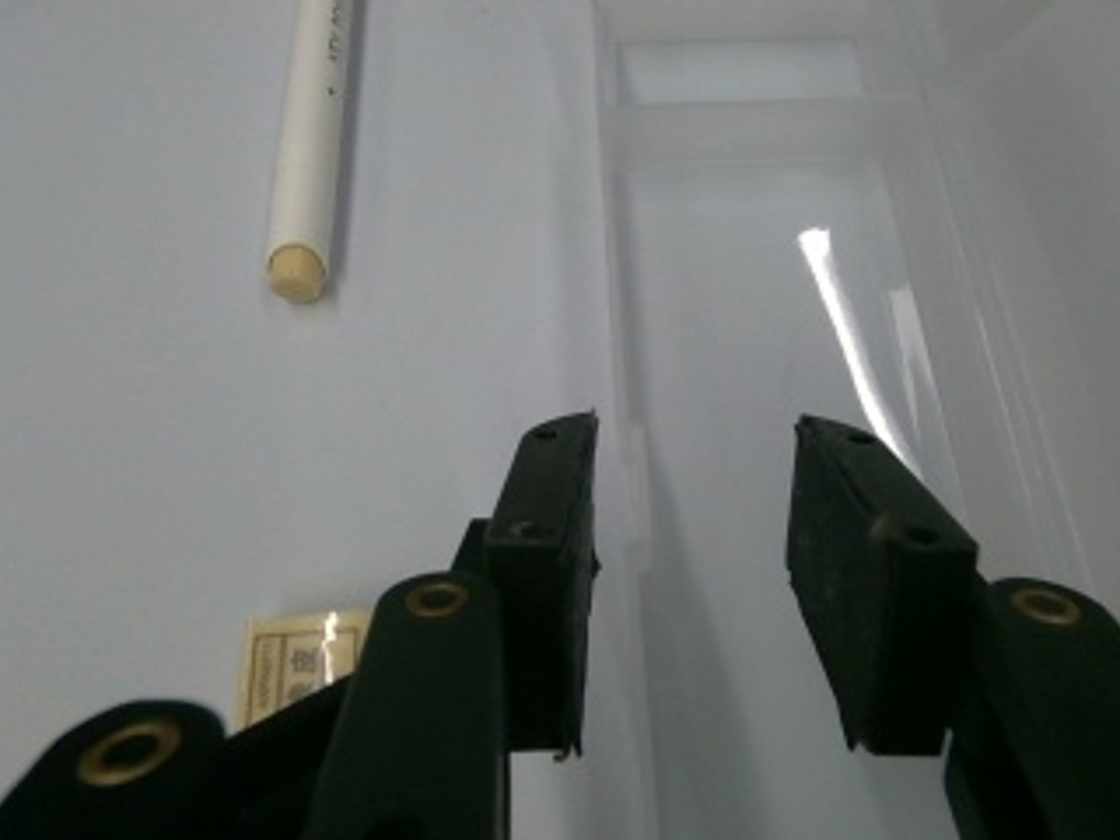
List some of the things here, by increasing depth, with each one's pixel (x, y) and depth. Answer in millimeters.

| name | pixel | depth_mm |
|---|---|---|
| beige printed box | [288, 659] | 127 |
| white marker pen | [302, 211] | 164 |

